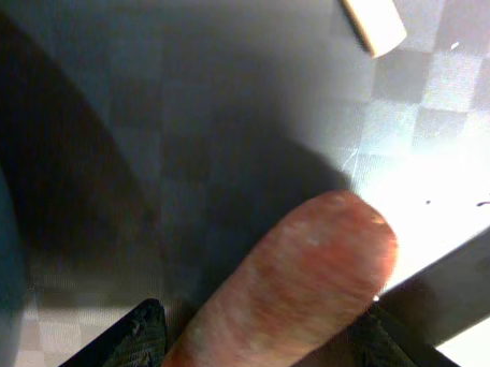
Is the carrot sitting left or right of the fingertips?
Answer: Right
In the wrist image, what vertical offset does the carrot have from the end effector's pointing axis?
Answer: 0.8 inches up
